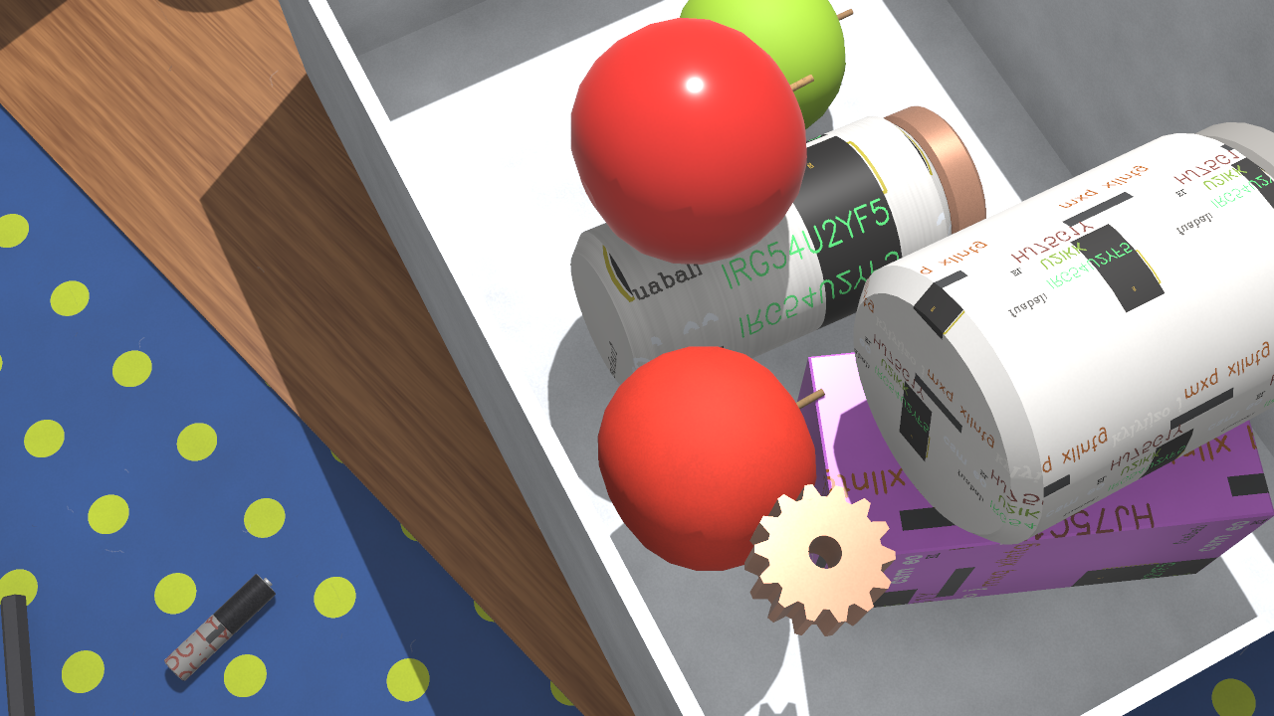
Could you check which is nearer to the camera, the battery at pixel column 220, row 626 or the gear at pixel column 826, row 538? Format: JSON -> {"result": "gear"}
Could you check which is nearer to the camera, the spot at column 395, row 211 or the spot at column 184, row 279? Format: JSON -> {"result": "spot at column 395, row 211"}
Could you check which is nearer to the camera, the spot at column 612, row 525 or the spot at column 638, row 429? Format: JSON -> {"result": "spot at column 638, row 429"}
